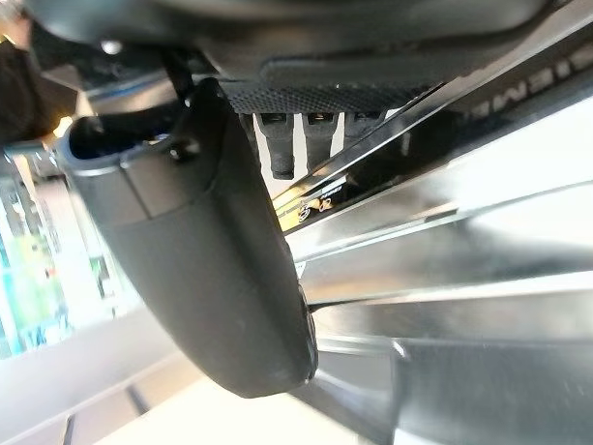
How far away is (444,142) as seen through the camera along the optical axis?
10.0 cm

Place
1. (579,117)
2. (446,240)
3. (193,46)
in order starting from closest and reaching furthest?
(193,46)
(579,117)
(446,240)

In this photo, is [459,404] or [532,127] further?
[459,404]

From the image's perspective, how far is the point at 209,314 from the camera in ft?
0.22

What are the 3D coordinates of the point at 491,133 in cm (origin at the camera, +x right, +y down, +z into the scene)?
(5.9, -2.7, 9.0)

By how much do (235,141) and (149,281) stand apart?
0.04 metres

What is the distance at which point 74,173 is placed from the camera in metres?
0.05

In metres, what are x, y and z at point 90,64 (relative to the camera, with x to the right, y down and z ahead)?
(-0.035, -0.027, 0.051)

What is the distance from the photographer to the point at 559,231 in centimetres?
8.9

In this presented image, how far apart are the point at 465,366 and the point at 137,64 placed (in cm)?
16.6

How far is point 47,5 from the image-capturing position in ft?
0.14

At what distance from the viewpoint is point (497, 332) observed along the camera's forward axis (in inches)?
4.67

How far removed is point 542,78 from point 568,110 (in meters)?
0.01

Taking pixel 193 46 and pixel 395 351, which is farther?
pixel 395 351

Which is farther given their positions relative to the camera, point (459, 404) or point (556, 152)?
point (459, 404)

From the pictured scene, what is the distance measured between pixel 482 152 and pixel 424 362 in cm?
10.8

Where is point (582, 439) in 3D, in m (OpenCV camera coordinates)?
(0.119, 0.090, 0.116)

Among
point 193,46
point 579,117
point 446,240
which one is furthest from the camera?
point 446,240

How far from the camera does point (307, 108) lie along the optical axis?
0.274ft

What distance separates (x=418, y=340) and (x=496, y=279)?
5.2 centimetres

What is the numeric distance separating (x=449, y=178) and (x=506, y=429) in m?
0.13

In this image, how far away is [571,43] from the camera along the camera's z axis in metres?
0.07

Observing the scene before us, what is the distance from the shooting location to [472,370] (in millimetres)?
136
